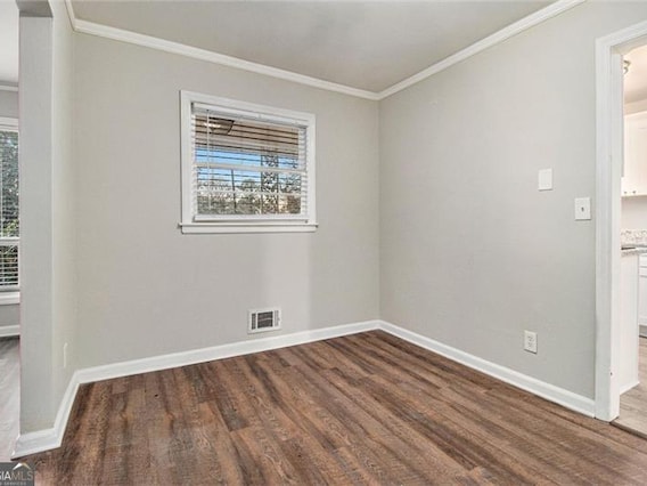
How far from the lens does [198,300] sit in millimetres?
2879

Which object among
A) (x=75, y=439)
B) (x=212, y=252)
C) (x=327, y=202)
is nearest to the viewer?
(x=75, y=439)

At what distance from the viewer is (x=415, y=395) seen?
231cm

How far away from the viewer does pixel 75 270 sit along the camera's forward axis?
8.02 ft

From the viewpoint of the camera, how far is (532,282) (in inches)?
92.5

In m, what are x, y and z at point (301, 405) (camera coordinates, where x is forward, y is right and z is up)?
(2.20, -0.13, -0.99)

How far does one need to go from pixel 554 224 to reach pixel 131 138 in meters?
2.91

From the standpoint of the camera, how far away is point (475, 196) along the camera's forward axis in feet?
8.92

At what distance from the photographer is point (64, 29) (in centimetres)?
209

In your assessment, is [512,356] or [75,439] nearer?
[75,439]

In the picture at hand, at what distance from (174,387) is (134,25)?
2.46m

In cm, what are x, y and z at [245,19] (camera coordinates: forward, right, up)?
(238, -51, 147)

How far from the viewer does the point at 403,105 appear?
3.41 meters

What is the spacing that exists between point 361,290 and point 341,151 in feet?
4.64

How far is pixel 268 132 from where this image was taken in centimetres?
323

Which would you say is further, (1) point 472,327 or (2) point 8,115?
(2) point 8,115

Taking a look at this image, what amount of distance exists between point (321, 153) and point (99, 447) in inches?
106

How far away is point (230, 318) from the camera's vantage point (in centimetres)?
302

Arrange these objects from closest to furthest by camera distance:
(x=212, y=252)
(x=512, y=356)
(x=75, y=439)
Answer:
(x=75, y=439) < (x=512, y=356) < (x=212, y=252)

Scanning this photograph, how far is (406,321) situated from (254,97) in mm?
2436

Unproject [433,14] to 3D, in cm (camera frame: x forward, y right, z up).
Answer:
(229, 70, 146)

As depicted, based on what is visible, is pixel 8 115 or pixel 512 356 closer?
pixel 512 356

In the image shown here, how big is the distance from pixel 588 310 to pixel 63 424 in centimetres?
296
